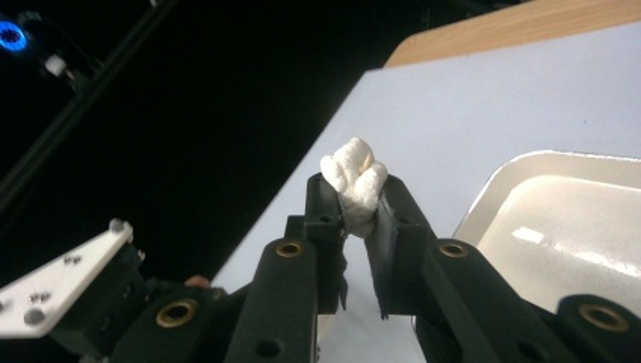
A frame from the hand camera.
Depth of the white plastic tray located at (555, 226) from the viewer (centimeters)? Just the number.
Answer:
20.0
